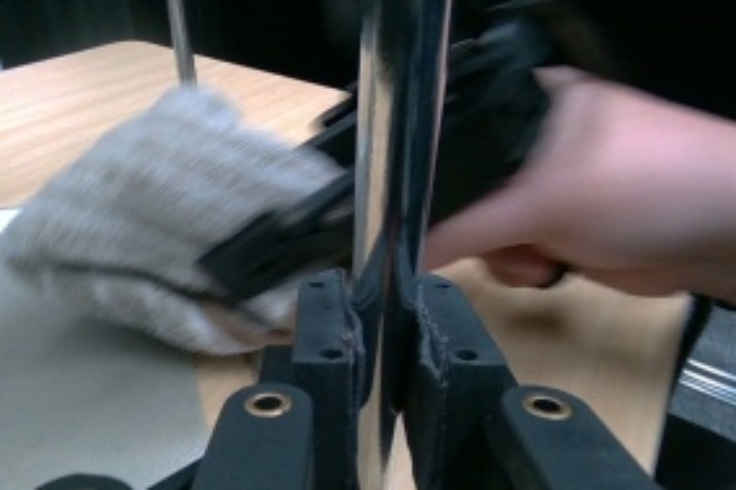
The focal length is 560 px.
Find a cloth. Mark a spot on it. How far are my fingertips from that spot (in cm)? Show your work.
Where the fingertips would meet: pixel (367, 323), depth: about 11.4 cm
Cloth: pixel (182, 175), depth: about 20.2 cm
Ahead = object depth - fingertip depth = 20.2 - 11.4 = 8.8 cm
Right of the fingertips: about -5.9 cm
Down from the fingertips: about -4.7 cm
Straight-line distance = sqrt(ahead^2 + right^2 + down^2) = sqrt(8.8^2 + (-5.9)^2 + (-4.7)^2) = 11.6 cm
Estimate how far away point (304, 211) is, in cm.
19.6
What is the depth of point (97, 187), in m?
0.208
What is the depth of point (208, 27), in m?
1.359
